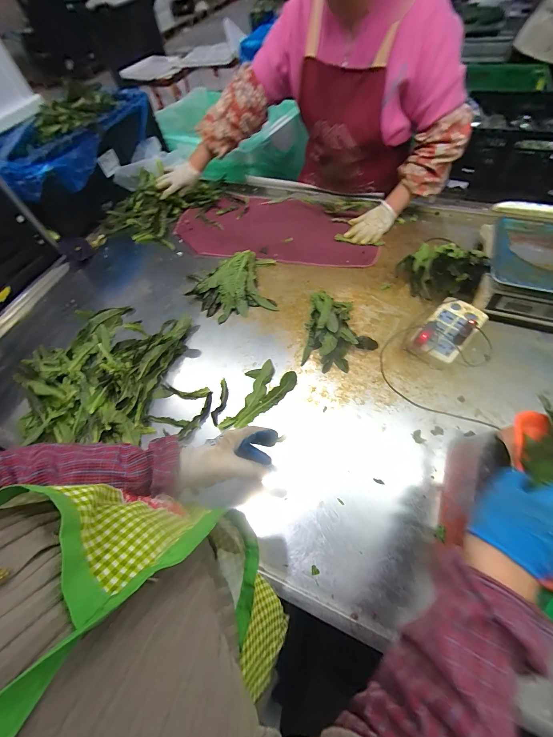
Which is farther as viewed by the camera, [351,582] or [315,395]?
[315,395]

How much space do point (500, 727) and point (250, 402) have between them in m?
0.491

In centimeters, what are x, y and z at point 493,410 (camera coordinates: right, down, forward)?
(45.6, 8.8, 58.0)

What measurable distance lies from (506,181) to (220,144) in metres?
1.293

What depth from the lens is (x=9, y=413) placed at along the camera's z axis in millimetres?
662

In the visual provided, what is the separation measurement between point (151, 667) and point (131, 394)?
1.658ft

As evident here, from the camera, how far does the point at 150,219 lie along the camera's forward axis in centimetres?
92.2

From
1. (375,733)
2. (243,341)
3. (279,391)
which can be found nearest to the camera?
(375,733)

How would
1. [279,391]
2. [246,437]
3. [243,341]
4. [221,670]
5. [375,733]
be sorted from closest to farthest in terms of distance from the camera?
[221,670] < [375,733] < [246,437] < [279,391] < [243,341]

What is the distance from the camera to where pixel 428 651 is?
256mm

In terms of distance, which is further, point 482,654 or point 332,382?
point 332,382

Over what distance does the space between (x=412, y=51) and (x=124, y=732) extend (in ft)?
3.624

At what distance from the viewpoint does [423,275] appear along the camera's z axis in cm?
75.5

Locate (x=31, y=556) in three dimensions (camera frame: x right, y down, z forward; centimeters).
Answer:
(-17.2, 13.2, 19.4)

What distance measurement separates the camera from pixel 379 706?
251mm

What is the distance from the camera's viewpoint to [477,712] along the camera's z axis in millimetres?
223

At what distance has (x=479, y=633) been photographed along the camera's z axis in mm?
249

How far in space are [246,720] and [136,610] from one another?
9.8cm

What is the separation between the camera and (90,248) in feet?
2.858

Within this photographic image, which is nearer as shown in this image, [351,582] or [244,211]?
[351,582]

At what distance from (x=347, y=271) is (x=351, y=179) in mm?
351

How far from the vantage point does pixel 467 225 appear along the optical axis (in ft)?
2.957

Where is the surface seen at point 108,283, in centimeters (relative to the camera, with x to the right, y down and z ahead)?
(-51.8, -26.3, 85.2)
